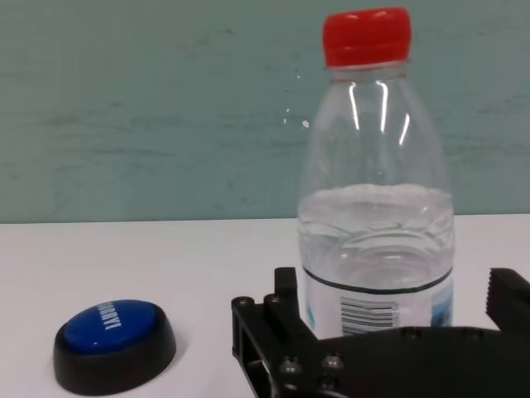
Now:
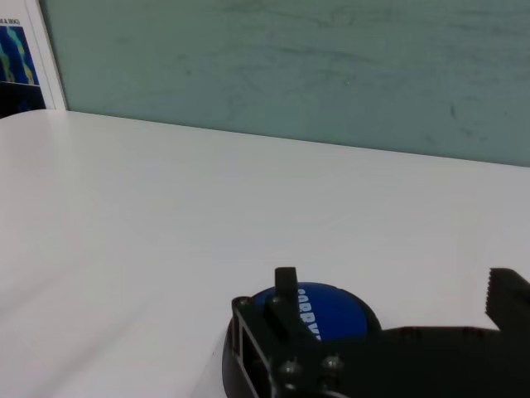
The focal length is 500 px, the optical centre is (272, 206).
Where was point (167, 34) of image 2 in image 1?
out of view
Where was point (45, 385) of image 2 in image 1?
out of view
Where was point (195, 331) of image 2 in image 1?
[30, 356]
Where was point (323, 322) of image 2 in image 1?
[121, 313]
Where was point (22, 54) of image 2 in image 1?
out of view
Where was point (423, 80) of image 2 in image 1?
[206, 164]
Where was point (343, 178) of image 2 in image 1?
[154, 242]
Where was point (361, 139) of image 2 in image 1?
[169, 214]
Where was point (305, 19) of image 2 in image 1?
[110, 127]
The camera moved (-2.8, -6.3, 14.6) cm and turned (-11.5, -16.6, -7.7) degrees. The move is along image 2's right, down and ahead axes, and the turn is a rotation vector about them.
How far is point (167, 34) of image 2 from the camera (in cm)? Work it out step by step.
Same point in image 1: out of view, so can't triangulate
Depth by eye ≈ 61.8 cm
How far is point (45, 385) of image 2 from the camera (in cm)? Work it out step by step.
Same point in image 1: out of view, so can't triangulate
Depth by eye ≈ 27.8 cm
